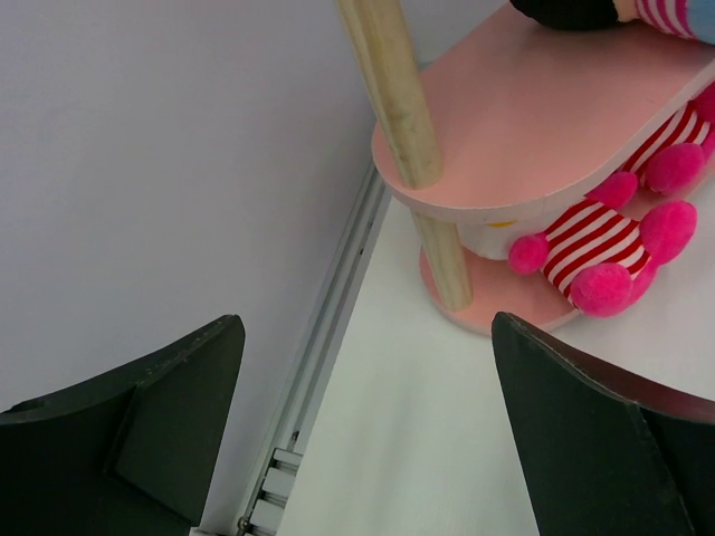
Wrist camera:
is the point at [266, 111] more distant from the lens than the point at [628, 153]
Yes

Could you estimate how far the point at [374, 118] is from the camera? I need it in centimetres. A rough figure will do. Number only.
66

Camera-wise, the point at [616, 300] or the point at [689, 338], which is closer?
point at [616, 300]

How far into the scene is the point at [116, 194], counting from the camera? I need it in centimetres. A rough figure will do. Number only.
31

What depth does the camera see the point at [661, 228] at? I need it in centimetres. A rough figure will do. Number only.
32

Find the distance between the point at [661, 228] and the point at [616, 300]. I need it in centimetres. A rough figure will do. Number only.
7

